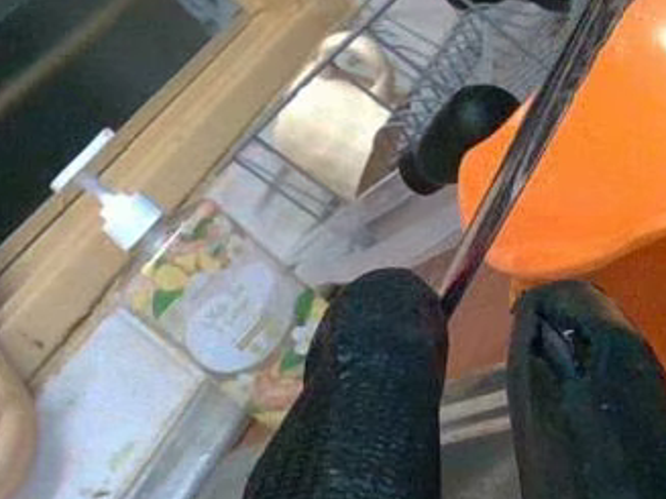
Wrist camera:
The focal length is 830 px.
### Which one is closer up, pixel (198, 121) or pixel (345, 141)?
Pixel (345, 141)

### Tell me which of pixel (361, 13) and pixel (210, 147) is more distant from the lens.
Pixel (361, 13)

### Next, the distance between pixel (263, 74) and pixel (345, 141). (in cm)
Roughly 17.3 cm

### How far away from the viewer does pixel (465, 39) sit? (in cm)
Roughly 68.6 cm

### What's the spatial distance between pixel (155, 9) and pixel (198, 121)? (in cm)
Roughly 16.2 cm

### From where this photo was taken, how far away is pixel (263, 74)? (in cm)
Roughly 68.7 cm

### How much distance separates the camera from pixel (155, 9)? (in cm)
Roughly 74.1 cm

